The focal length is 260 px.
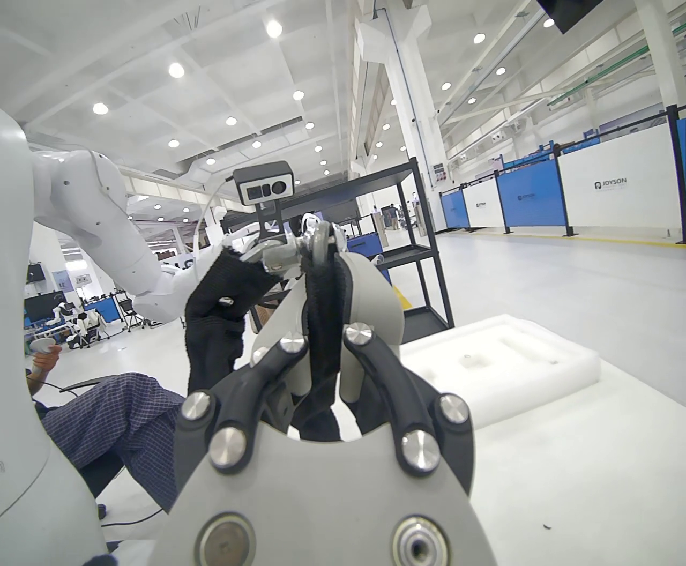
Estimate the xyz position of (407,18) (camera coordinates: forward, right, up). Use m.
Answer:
(3.962, 1.280, 4.268)

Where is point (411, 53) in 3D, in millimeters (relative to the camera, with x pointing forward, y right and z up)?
(4127, 1363, 3763)

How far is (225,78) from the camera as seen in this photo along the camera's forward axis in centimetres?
448.7

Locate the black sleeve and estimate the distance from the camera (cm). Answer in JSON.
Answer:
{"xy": [321, 322], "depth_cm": 11.4}

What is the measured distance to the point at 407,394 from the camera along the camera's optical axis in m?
0.071

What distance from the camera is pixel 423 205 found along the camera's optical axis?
0.922 metres

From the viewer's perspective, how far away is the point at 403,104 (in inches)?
169.79

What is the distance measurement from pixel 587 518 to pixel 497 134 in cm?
735.3

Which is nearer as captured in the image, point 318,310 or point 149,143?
point 318,310

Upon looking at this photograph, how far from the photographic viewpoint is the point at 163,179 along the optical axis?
20.462 feet

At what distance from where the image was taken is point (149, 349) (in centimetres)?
342.2

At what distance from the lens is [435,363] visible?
462mm

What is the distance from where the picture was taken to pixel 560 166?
116.40 inches

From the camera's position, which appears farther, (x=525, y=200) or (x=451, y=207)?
(x=451, y=207)

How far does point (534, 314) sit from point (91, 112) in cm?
677.7

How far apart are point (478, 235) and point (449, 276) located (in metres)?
2.558

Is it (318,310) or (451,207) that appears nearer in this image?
(318,310)

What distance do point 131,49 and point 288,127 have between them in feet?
11.649
